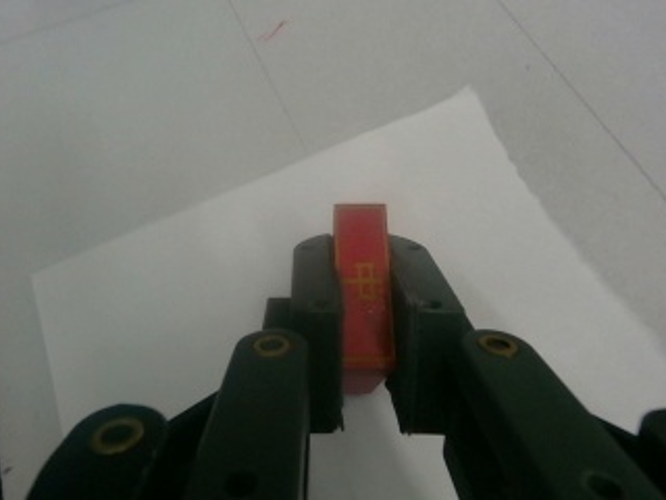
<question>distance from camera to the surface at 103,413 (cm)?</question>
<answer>5.9 centimetres</answer>
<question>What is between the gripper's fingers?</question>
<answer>The gripper is holding a small red block with gold-coloured markings.</answer>
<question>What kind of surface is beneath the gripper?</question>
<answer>There is a sheet of white paper lying on a pale grey surface with thin dark lines.</answer>
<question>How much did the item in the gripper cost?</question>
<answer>I can't tell its price from the photo.</answer>
